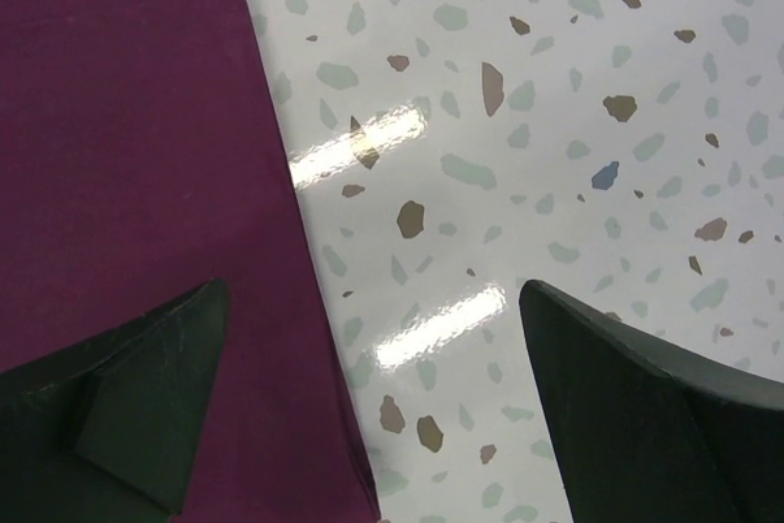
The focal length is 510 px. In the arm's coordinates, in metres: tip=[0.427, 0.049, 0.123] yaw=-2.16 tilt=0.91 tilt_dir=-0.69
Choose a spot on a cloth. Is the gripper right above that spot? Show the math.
Cloth: pixel (121, 177)
Where the gripper would land: (348, 273)
Offset right in the picture ≈ -0.107 m
Offset up in the picture ≈ 0.045 m
Picture right, in the arm's axes = (cos(yaw), sin(yaw)) = (cos(-2.16), sin(-2.16)) = (-0.556, -0.831)
Picture up, in the arm's axes = (-sin(yaw), cos(yaw)) = (0.831, -0.556)
Move = offset right × picture right + offset up × picture up = -0.107 × (-0.556, -0.831) + 0.045 × (0.831, -0.556) = (0.097, 0.064) m
Goal = tip + move = (0.427, 0.049) + (0.097, 0.064) = (0.524, 0.113) m
Length of the move = √(0.097² + 0.064²) = 0.116 m
Lined up (within 0.02 m)? 0.116 ≥ 0.02, so no
